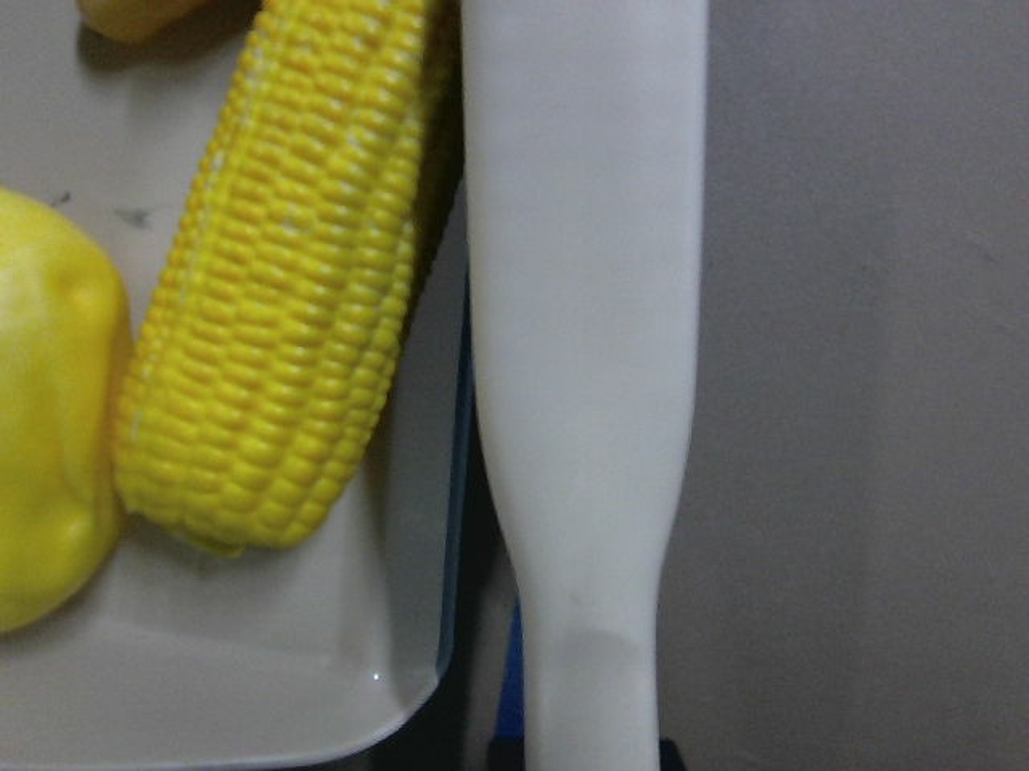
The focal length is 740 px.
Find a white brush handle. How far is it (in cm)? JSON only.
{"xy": [586, 322], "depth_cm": 12.0}
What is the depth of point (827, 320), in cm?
19.7
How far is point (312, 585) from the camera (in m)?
0.20
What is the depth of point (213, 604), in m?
0.20
